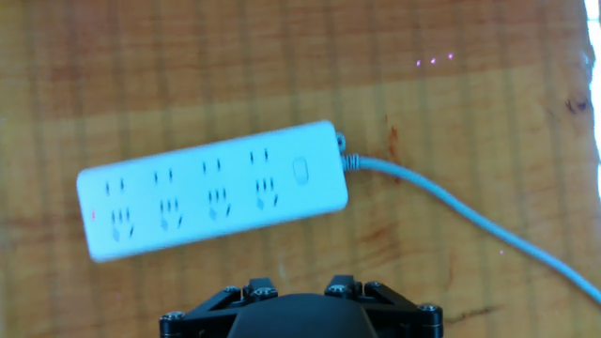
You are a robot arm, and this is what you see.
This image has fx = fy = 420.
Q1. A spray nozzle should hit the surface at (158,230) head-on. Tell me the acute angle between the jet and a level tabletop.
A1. 89 deg

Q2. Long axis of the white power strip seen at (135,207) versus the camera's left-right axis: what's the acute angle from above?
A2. 12 deg

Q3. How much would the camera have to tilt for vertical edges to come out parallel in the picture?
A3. 88 deg

